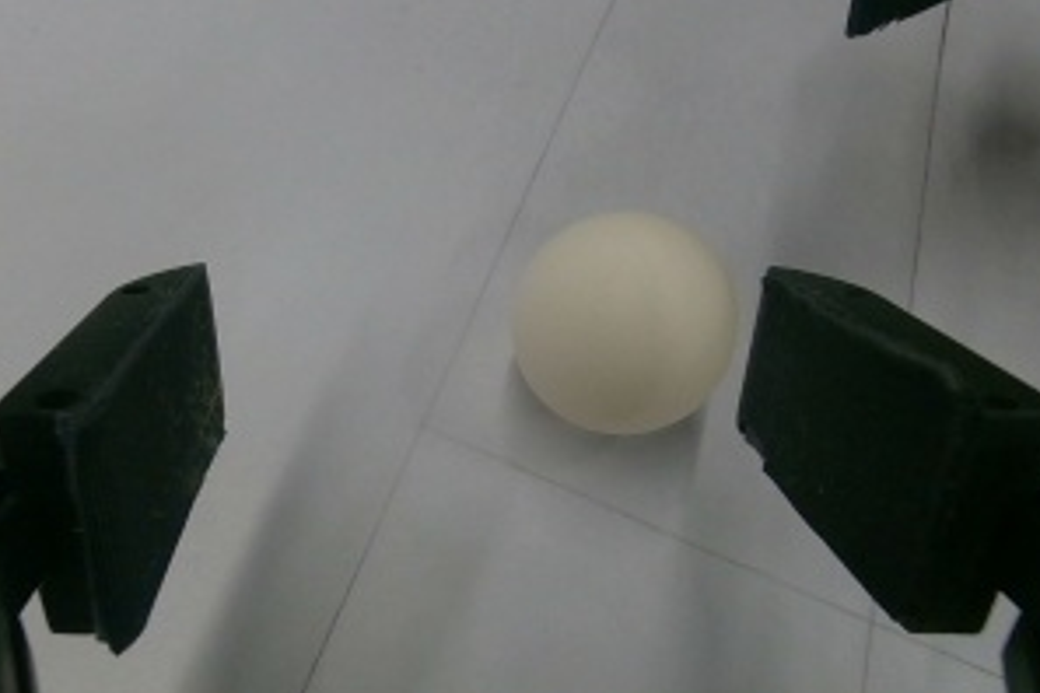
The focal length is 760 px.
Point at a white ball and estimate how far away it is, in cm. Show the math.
Position in the image: (628, 316)
Edge pixels: (516, 323), (733, 323)
Size in pixels = 733 - 516 = 217 px
Physical size ≈ 3.7 cm
Distance from the camera = focal length * physical size / size in pixels = 760 * 3.7 / 217 = 13.0 cm
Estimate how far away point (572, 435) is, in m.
0.152
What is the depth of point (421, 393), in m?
0.152
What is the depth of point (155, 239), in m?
0.159
